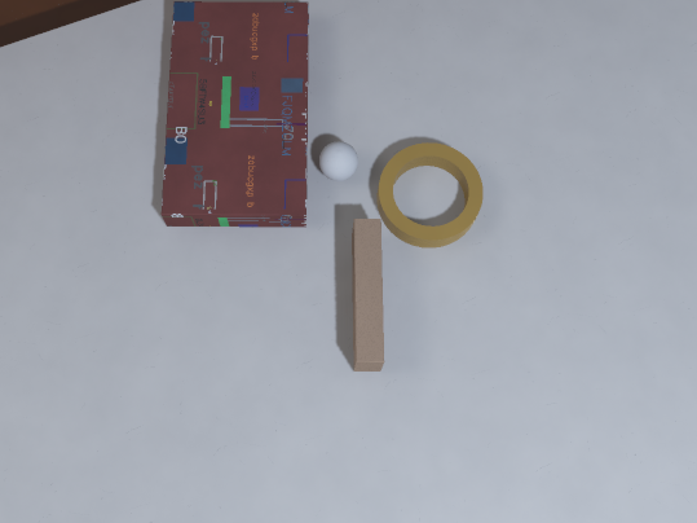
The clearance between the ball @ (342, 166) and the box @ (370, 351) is 5.4 cm.
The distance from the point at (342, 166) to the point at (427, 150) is 9.0 cm.
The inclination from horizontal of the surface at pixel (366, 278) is 0 deg.
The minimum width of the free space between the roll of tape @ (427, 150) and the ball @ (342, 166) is 2.6 cm.
